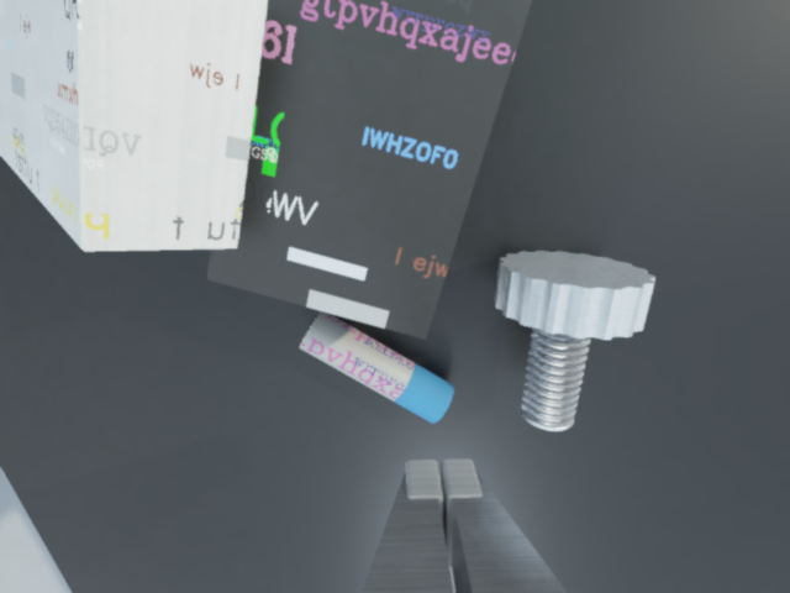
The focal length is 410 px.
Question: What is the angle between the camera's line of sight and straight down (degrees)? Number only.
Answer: 20

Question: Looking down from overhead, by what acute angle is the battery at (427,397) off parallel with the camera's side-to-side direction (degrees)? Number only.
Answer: 31

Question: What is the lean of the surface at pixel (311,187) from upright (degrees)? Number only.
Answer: 90

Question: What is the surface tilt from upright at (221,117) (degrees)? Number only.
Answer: 36

